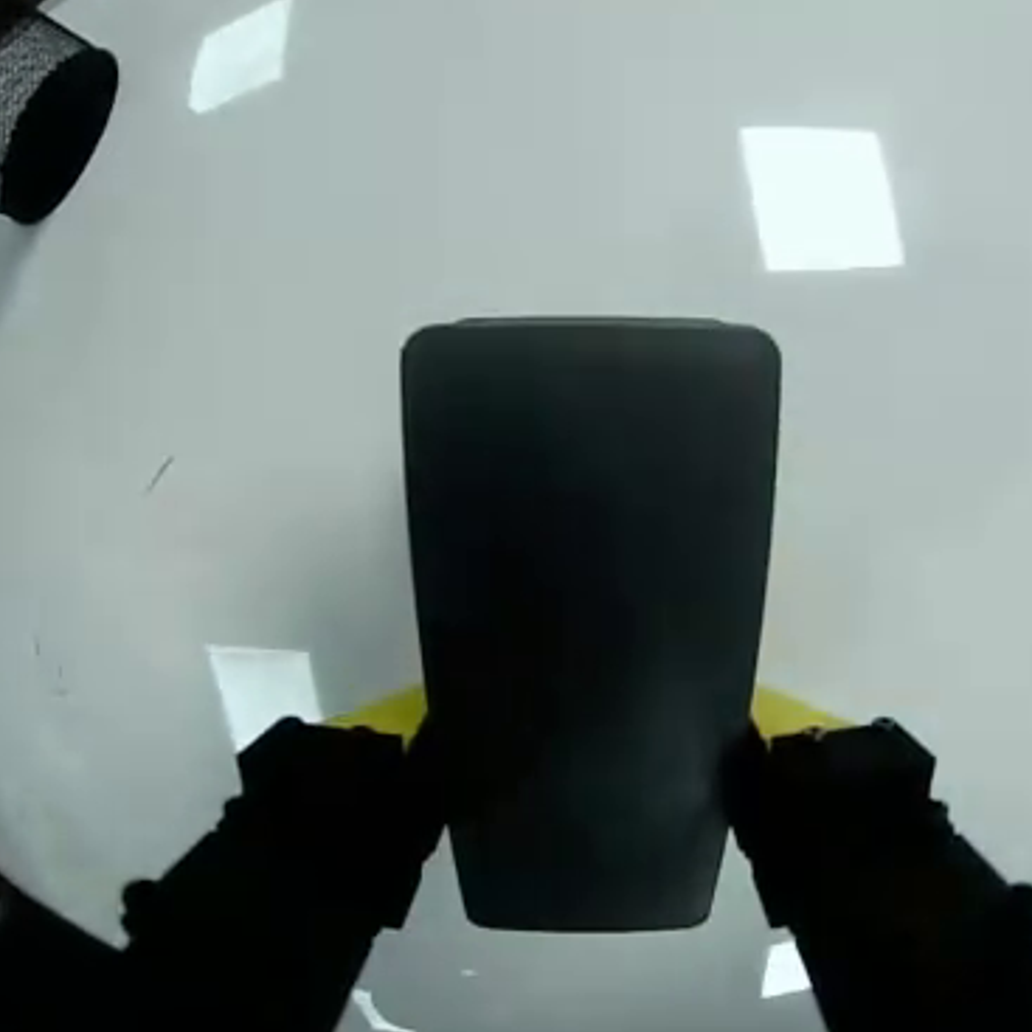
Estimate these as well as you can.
From where this photo was taken, how far away is the eraser at x=594, y=577?
0.079 m.

The eraser at x=594, y=577 width?
0.049 m.

